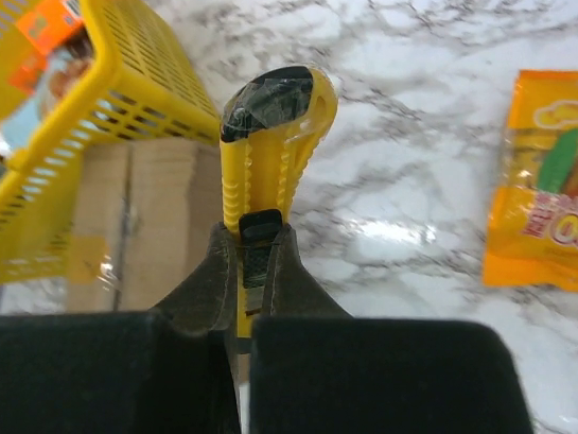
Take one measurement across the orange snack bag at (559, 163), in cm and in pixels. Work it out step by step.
Actual size ≈ 17.2 cm
Endpoints: (548, 282), (568, 72)
Size in the image = √((568 − 548)² + (282 − 72)²) = 211 px
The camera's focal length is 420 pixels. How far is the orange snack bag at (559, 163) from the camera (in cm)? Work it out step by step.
Depth = focal length × actual size / size in the image = 420 × 17.2 / 211 = 34.2 cm
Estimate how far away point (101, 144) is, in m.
0.439
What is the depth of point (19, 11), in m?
0.580
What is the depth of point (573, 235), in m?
0.309
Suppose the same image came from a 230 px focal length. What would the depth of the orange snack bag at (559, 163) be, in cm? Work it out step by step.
Depth = focal length × actual size / size in the image = 230 × 17.2 / 211 = 18.7 cm
